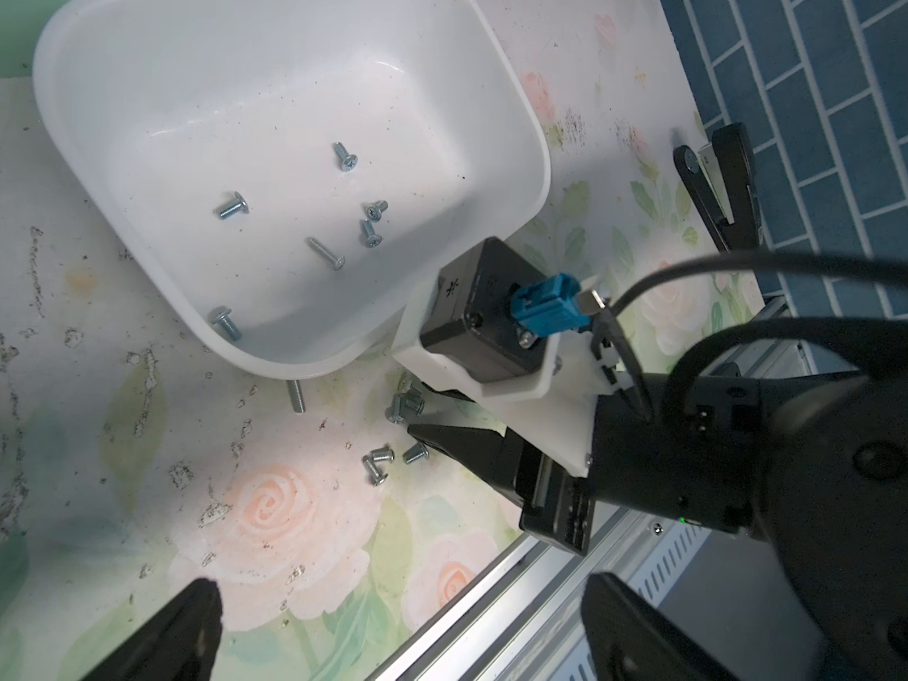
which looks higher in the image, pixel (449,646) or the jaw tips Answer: The jaw tips.
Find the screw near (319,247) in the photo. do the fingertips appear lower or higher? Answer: Lower.
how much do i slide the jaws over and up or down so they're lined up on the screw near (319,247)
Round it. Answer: Left: 5 cm, up: 4 cm.
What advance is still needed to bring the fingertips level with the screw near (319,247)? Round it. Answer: Approx. 18 cm.
